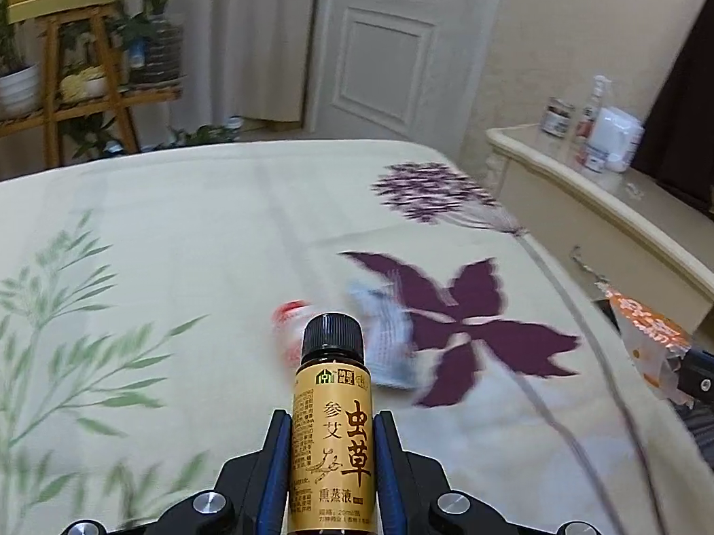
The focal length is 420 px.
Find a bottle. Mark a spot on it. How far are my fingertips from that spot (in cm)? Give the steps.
Where the fingertips would meet: at (333, 430), depth ≈ 13.1 cm
Bottle: at (331, 497), depth ≈ 9.4 cm
Ahead = object depth - fingertip depth = 9.4 - 13.1 = -3.7 cm
Right of the fingertips ≈ 0.0 cm
Down from the fingertips ≈ 0.7 cm
Distance = sqrt(ahead^2 + right^2 + down^2) = sqrt((-3.7)^2 + 0.0^2 + 0.7^2) = 3.8 cm
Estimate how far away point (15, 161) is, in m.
1.220
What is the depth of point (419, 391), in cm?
19.2
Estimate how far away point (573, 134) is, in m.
0.989
